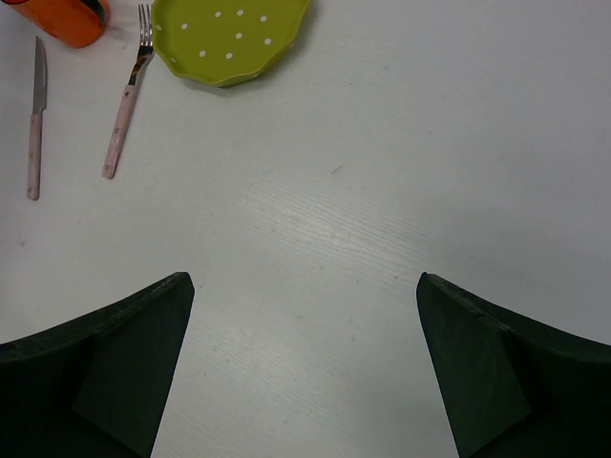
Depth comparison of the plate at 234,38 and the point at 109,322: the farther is the plate at 234,38.
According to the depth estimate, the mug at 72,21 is 44.8 cm from the camera.
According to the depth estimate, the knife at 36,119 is 48.0 cm from the camera.
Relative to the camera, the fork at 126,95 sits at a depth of 45.2 cm.
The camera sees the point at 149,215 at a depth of 41.8 cm.
